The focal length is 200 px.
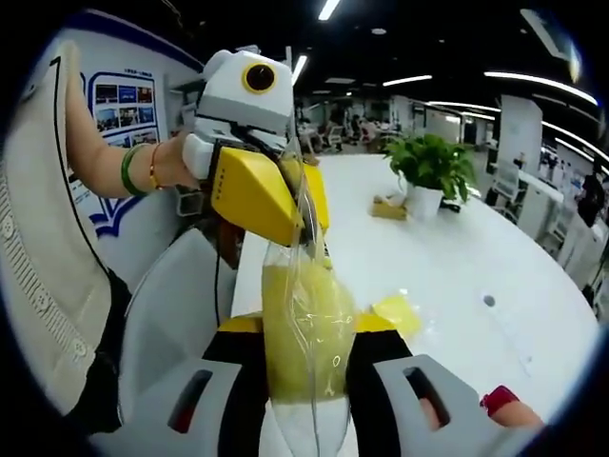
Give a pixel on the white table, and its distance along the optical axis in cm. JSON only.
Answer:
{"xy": [447, 257], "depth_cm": 48.2}

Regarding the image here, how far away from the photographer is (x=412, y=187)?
2.127 ft

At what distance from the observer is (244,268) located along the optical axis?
1.700 ft

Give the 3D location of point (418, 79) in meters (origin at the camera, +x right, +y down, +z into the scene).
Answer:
(2.893, -3.761, 3.566)

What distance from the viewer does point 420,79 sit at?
11.599 ft

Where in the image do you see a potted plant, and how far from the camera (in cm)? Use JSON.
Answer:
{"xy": [433, 167], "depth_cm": 55.4}

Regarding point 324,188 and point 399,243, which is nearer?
point 399,243

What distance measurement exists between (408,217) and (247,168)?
75.3 centimetres

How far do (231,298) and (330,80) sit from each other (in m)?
6.121

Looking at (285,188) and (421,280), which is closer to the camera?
(285,188)

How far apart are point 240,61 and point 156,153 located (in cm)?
15.1

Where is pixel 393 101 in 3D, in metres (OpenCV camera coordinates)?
(2.484, -3.520, 4.547)

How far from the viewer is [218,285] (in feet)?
1.414

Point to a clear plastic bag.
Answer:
(306, 328)

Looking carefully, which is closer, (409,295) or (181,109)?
(409,295)

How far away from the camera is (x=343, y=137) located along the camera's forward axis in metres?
5.417

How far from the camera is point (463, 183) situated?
54.7 centimetres

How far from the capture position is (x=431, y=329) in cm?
30.4

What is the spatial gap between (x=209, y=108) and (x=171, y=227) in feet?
7.664

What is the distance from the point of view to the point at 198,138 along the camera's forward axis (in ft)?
0.309
